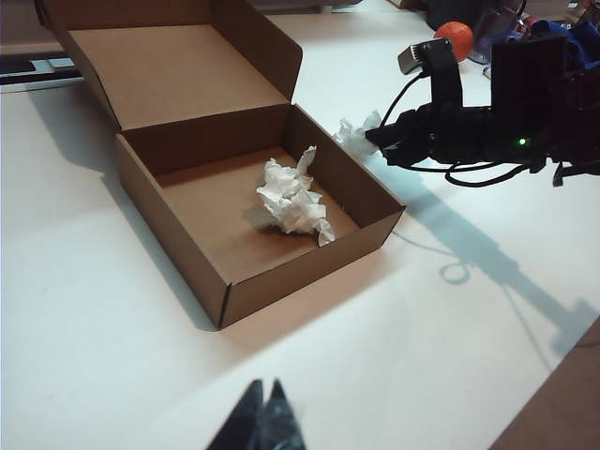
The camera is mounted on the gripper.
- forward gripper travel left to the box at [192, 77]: 0.423 meters
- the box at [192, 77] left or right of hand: left
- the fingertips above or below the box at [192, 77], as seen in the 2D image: below
